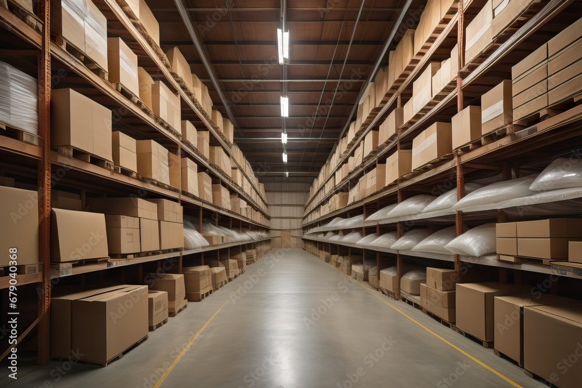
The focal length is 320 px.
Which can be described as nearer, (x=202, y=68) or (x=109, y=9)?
(x=109, y=9)

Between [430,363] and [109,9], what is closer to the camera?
[430,363]

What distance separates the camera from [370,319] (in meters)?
4.93

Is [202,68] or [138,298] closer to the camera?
[138,298]

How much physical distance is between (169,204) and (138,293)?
1.96 metres

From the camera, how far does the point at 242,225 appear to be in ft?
51.1

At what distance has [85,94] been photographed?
411cm

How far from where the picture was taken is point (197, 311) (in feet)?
18.0

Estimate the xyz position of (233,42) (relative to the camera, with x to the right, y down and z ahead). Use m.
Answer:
(-1.54, -4.08, 8.64)

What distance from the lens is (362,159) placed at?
28.4 ft

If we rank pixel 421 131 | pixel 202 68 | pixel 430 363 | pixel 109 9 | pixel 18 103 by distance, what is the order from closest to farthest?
pixel 18 103 < pixel 430 363 < pixel 109 9 < pixel 421 131 < pixel 202 68

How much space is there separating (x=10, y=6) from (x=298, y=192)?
27233 mm

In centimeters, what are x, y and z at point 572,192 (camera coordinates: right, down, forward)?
(222, -1, 253)

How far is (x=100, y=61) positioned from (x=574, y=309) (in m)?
5.25

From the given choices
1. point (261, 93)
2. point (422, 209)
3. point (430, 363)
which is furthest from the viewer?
point (261, 93)

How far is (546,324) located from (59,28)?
16.6 feet

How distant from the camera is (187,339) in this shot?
3994 mm

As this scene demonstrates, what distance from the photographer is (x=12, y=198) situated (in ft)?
8.50

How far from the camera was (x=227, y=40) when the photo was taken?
28.1 ft

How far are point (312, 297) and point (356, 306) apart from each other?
4.02 ft

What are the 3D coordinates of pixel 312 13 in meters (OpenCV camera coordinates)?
(0.50, -4.27, 7.59)

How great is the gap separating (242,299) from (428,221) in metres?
4.03

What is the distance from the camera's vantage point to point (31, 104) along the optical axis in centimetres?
284
